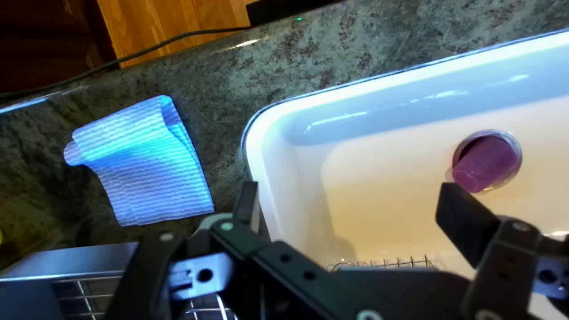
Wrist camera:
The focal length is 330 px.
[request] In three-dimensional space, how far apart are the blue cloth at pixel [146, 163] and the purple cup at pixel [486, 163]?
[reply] 551 millimetres
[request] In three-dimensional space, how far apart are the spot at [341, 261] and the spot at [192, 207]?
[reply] 352 millimetres
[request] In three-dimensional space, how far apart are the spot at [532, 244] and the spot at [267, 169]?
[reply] 389 millimetres
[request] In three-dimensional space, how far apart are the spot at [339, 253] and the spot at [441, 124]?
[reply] 316 millimetres
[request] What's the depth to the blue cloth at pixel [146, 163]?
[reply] 457 millimetres
